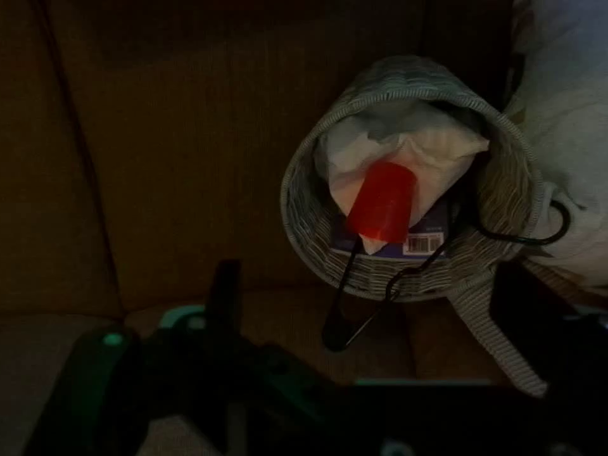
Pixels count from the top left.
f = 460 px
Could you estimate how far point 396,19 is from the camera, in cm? Roughly 64 cm
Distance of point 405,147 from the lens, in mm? Roughly 570 mm
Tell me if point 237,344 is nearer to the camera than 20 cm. Yes
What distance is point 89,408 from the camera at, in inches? Roughly 3 in
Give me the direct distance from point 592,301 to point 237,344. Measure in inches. Roughly 27 in
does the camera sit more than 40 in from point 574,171 No
